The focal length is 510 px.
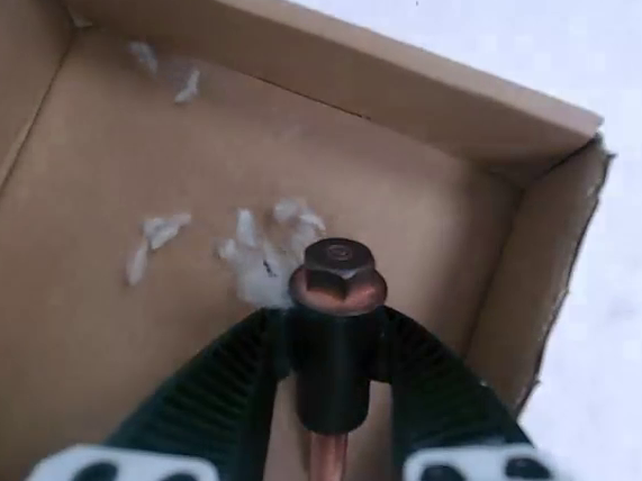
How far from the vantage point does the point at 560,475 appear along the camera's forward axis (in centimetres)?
7.3

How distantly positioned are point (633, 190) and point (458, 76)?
7.5 centimetres

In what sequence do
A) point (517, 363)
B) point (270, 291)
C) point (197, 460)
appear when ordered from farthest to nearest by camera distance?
point (270, 291) > point (517, 363) > point (197, 460)

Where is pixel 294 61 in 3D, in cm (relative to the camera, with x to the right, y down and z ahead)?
(-0.7, -4.7, 13.3)

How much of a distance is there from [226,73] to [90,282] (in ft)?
0.240

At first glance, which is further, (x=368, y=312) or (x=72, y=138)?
(x=72, y=138)

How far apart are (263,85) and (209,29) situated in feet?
0.078

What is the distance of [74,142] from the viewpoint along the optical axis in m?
0.156

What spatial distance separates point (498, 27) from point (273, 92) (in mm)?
74

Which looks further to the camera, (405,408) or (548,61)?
(548,61)

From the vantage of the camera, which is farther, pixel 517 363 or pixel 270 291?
pixel 270 291

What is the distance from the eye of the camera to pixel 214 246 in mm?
147

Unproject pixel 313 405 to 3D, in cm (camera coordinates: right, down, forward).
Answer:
(-0.2, 4.0, 12.3)

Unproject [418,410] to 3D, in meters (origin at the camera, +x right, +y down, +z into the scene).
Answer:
(0.017, 0.030, 0.089)

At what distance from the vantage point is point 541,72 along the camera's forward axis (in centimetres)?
15.4

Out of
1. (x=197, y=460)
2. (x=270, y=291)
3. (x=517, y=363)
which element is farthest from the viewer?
(x=270, y=291)

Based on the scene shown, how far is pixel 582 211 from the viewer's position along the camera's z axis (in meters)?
0.105

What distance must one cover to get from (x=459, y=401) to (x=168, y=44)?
0.129 metres

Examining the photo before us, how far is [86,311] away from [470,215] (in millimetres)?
113

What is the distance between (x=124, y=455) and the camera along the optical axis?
3.06 inches

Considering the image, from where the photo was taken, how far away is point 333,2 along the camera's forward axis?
0.161 meters

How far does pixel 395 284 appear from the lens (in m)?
0.142

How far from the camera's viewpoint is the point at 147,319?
147mm
